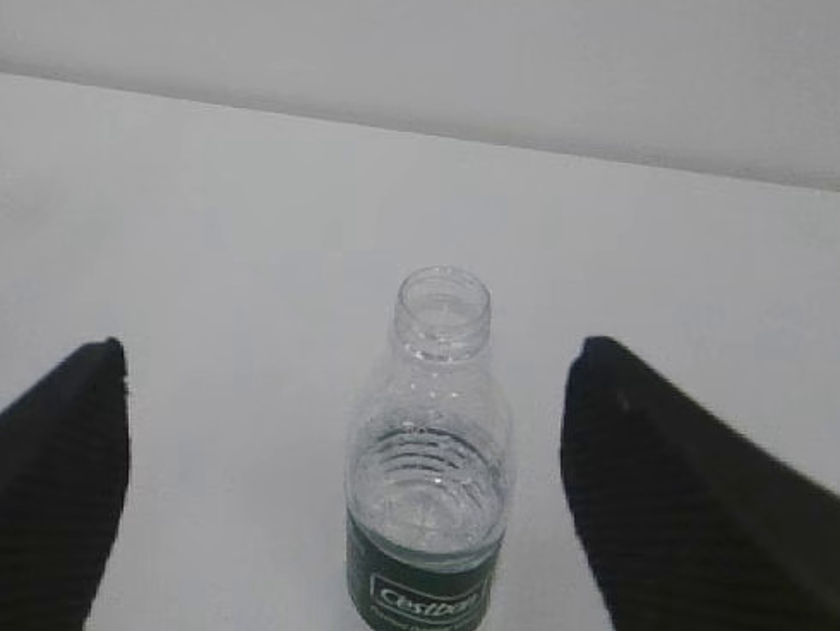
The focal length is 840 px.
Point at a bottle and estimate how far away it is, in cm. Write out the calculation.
Position in the image: (429, 438)
Edges: (347, 450), (511, 450)
Size in the image = 511 - 347 = 164 px
Real size ≈ 5.6 cm
Depth = focal length · real size / size in the image = 840 · 5.6 / 164 = 28.7 cm
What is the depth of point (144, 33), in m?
0.684
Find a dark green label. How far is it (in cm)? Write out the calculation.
Position in the image: (398, 599)
Edges: (349, 569), (487, 603)
Size in the image = √((487 - 349)² + (603 - 569)²) = 142 px
Real size ≈ 5.1 cm
Depth = focal length · real size / size in the image = 840 · 5.1 / 142 = 30.2 cm
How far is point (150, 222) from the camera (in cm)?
55.9
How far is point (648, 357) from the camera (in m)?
0.460
